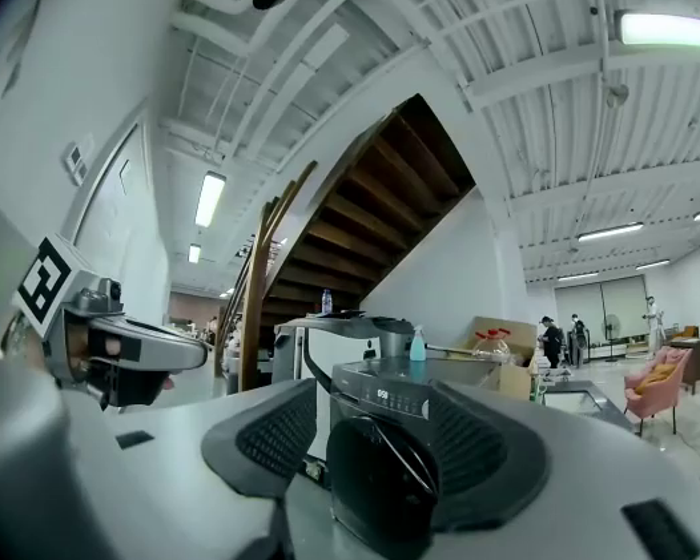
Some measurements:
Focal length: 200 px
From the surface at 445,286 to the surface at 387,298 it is 0.69 m.
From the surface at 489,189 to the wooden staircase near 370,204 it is 1.26 m.
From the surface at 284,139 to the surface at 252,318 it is 1.70 m.
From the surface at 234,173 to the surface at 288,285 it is 1.39 m.
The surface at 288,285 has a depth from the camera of 2.15 m.
